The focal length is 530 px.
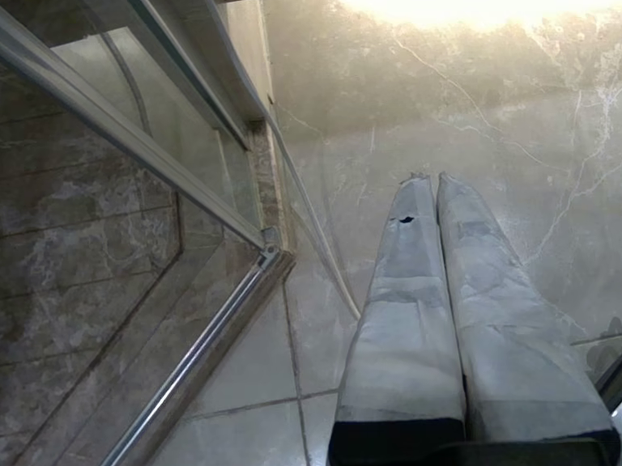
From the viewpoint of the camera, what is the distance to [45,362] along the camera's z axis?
63.4 cm

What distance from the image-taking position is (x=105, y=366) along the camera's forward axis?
625 millimetres

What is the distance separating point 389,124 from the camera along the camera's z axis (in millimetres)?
687

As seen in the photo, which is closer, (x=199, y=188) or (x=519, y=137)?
(x=199, y=188)

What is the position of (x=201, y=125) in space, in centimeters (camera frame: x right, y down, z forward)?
(-10.1, -9.9, 49.8)

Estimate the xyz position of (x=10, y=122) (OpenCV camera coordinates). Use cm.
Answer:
(-38.6, -14.4, 73.4)

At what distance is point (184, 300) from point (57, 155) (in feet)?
0.877

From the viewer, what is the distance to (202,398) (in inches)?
24.42

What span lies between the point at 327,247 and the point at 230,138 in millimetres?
177

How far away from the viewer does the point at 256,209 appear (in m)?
0.636

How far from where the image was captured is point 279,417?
0.604 metres

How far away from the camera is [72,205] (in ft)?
2.262

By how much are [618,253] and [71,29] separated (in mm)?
607

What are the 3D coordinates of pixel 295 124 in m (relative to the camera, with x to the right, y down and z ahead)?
(-0.022, -0.146, 0.707)

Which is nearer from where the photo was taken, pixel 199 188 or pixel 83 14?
pixel 83 14

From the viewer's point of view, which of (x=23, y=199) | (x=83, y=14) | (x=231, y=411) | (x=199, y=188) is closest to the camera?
(x=83, y=14)

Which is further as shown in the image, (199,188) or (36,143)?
(36,143)

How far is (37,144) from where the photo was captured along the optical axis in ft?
2.364

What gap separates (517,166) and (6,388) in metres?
0.651

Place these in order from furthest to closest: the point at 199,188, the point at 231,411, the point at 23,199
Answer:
the point at 23,199, the point at 231,411, the point at 199,188

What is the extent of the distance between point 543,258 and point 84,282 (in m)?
0.548

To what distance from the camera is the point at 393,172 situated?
0.636 m

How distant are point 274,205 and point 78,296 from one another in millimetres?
248
